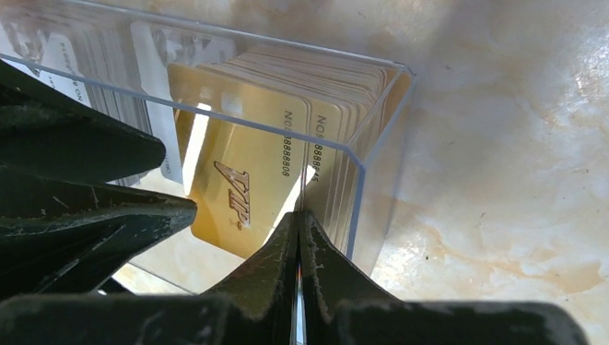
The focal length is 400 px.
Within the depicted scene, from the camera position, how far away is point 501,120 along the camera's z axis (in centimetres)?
13.5

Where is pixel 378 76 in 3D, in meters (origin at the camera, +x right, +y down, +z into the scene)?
(0.025, -0.033, 0.134)

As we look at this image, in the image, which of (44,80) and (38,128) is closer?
(38,128)

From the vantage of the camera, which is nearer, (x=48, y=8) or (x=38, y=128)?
(x=38, y=128)

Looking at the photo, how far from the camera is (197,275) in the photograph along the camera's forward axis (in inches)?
11.44

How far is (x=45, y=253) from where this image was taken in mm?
113

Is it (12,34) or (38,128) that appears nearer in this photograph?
(38,128)

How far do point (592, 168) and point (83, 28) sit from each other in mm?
201

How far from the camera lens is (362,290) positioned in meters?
0.080

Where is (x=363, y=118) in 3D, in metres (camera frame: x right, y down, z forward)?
(0.018, -0.016, 0.120)

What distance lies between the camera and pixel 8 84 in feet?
0.356

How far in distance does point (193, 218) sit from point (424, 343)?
132 mm

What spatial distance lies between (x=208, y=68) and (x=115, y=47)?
7.3 centimetres

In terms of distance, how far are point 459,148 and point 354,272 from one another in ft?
0.267

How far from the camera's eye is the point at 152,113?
0.657ft

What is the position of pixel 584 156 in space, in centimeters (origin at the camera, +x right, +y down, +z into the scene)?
(9.3, -0.5, 13.0)

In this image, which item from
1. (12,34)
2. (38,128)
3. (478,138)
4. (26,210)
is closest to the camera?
(26,210)

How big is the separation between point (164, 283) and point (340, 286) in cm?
27.8

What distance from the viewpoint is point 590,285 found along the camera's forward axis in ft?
0.507

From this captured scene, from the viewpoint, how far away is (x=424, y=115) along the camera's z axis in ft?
0.483

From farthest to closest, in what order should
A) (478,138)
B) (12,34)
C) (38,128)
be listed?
1. (12,34)
2. (478,138)
3. (38,128)

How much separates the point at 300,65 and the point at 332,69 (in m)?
0.011

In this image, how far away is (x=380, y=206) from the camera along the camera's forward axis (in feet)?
0.577
